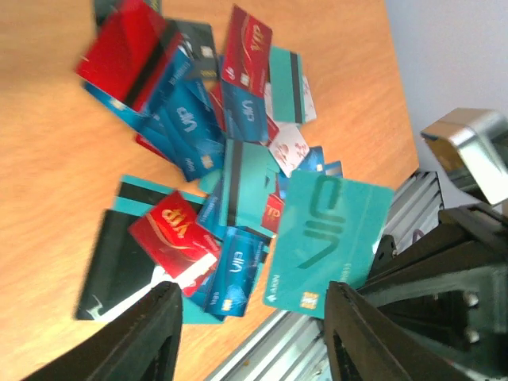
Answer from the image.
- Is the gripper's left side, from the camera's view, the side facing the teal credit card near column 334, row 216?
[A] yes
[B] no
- B
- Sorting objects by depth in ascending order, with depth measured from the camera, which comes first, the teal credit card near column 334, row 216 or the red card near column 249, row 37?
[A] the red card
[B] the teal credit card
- B
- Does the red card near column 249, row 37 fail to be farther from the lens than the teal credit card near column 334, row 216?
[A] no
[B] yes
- A
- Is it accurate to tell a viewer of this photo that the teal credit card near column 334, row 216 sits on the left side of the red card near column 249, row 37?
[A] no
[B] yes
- A
